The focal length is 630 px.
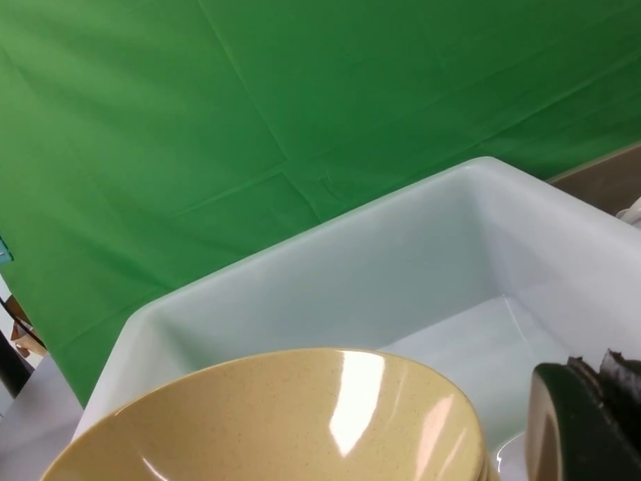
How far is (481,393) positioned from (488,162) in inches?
9.00

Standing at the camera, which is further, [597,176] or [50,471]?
[597,176]

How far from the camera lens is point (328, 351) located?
1.363 feet

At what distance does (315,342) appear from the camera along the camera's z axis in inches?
26.94

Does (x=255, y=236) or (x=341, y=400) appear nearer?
(x=341, y=400)

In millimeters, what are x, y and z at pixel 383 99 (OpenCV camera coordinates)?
(66, -148, 659)

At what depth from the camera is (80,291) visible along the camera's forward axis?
71.0 centimetres

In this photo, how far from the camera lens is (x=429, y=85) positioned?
655mm

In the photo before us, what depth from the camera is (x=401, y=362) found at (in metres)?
0.376

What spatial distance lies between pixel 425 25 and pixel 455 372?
0.345m

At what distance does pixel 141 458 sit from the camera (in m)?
0.377

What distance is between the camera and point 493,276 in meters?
0.663

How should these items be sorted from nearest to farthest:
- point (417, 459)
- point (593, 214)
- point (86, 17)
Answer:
1. point (417, 459)
2. point (593, 214)
3. point (86, 17)

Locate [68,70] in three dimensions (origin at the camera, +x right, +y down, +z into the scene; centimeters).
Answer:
(-25.0, -16.9, 64.5)

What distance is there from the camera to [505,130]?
670 millimetres

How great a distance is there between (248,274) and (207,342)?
0.291 ft

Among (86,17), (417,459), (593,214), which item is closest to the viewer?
(417,459)

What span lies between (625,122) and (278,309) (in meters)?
0.422

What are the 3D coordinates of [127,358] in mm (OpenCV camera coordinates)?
(-172, 105, 570)

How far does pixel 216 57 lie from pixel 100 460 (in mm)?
418

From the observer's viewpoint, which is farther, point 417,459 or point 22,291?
point 22,291

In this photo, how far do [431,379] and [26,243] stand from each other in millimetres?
514

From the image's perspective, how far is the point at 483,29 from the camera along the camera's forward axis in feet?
2.099
